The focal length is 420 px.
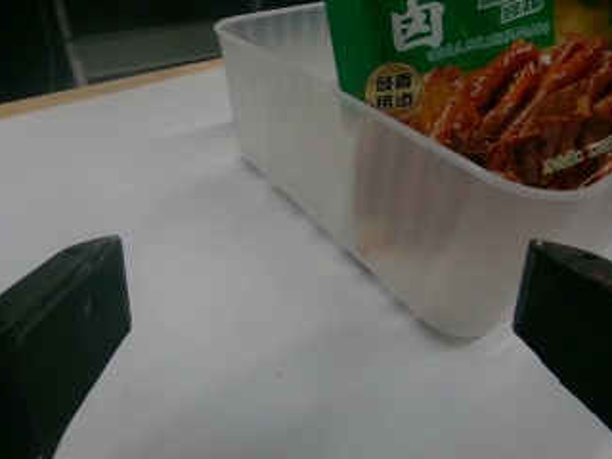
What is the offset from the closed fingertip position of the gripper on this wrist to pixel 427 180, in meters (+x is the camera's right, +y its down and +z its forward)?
(0.045, -0.027, 0.052)

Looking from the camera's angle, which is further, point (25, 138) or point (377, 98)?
point (25, 138)

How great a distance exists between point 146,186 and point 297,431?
19.5cm

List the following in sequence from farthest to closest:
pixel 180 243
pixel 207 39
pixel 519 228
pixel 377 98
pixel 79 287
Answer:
pixel 207 39, pixel 180 243, pixel 377 98, pixel 519 228, pixel 79 287

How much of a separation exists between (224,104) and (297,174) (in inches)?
6.98

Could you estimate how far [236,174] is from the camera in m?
0.30

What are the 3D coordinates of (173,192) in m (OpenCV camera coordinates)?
(-0.091, -0.026, 0.280)

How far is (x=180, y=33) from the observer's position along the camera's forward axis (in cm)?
162.5

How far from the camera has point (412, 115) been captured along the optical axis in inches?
8.20

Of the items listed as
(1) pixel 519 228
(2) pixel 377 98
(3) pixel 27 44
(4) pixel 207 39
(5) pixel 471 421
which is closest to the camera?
(1) pixel 519 228

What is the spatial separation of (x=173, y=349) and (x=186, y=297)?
3.1 centimetres

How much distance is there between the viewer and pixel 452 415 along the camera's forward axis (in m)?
0.17

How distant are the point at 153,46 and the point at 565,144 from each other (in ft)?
5.64

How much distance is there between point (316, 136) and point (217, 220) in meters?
0.09

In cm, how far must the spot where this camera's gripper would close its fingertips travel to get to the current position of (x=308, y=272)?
11.7

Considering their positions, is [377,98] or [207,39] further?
[207,39]

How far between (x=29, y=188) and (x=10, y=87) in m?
1.46

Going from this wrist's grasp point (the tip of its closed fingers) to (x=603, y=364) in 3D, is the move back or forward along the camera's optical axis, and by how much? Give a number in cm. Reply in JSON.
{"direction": "back", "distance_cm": 3.7}

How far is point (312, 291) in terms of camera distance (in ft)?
0.72

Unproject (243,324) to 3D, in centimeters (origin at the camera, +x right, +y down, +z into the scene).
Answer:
(-3.1, 4.6, 20.2)

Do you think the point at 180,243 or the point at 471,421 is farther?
the point at 180,243

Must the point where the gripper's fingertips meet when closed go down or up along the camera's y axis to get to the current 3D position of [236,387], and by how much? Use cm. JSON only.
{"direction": "down", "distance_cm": 6.0}

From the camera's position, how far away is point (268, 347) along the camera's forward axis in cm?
19.3

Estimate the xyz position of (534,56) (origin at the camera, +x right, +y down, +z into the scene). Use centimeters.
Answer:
(11.2, -8.5, 21.0)

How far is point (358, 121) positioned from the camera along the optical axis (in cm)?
18.5

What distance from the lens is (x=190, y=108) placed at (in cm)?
38.0

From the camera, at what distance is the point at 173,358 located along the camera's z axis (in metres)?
0.18
